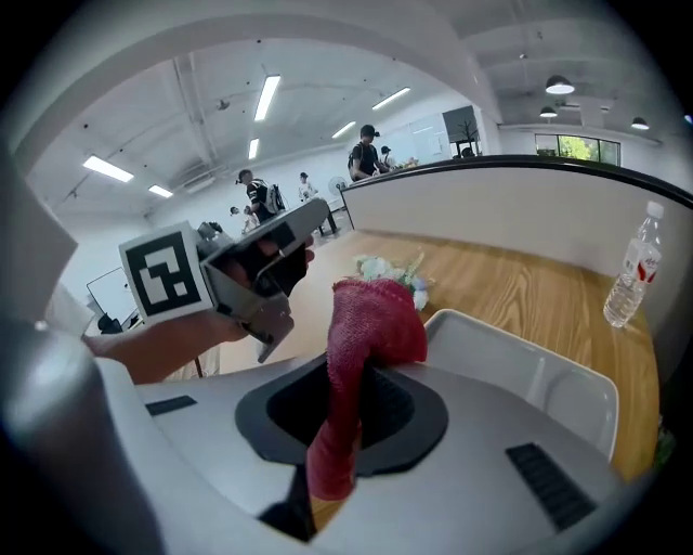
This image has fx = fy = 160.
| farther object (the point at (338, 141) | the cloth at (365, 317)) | point at (338, 141) |
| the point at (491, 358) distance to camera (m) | 0.134 |
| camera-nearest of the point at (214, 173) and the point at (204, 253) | point at (204, 253) |
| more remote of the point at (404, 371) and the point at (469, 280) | point at (469, 280) |
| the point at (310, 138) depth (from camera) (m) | 4.664 |
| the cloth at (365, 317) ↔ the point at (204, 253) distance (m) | 0.125 |
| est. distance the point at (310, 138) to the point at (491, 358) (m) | 6.716 |
